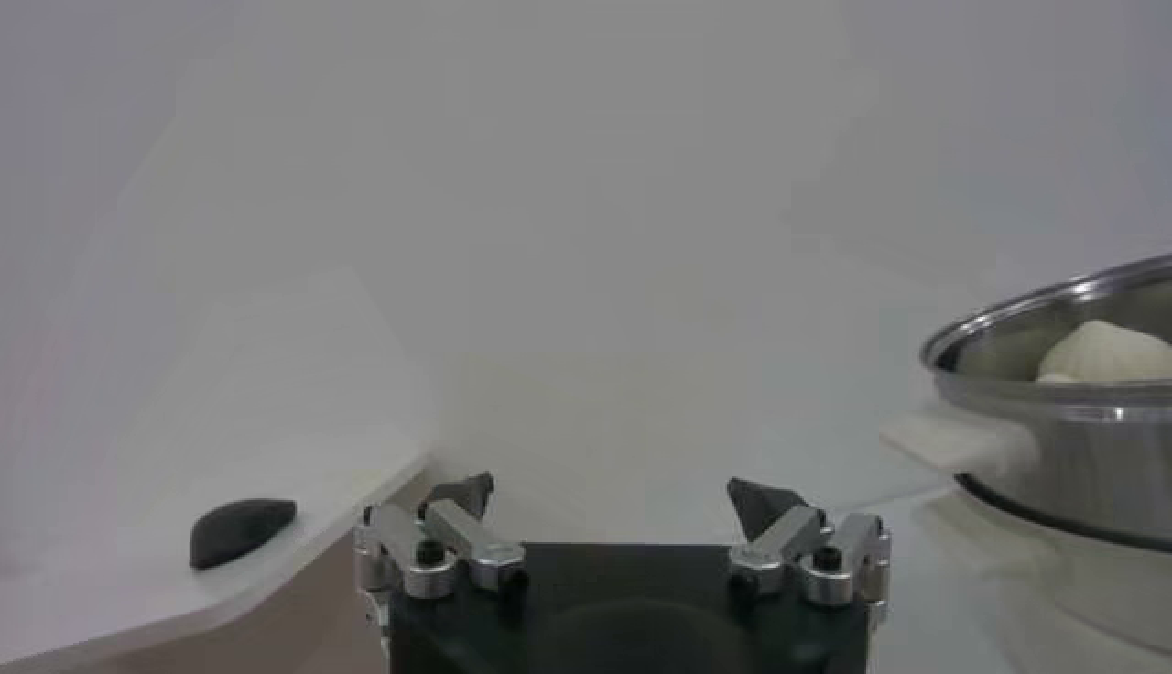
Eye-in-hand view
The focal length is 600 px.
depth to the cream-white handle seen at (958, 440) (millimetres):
314
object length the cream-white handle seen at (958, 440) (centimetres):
8.1
